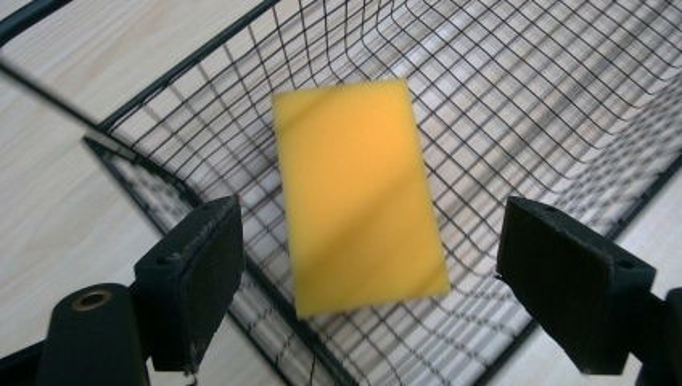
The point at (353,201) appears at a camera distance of 156 mm.
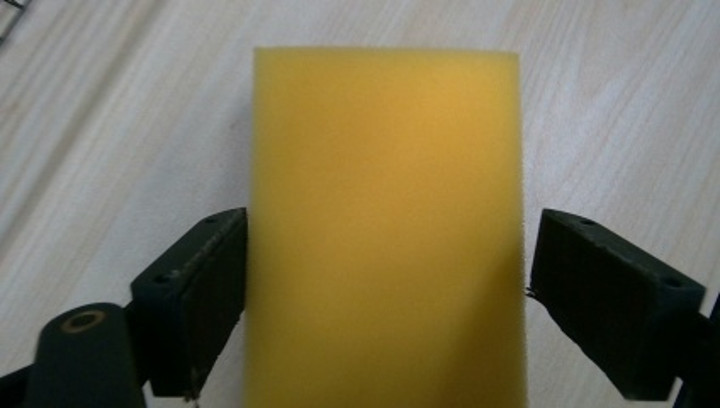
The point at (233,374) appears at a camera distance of 118 mm.
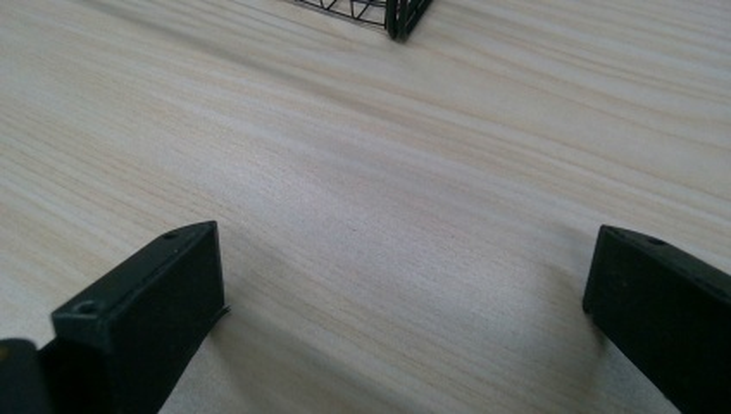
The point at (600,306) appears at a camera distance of 94 mm.
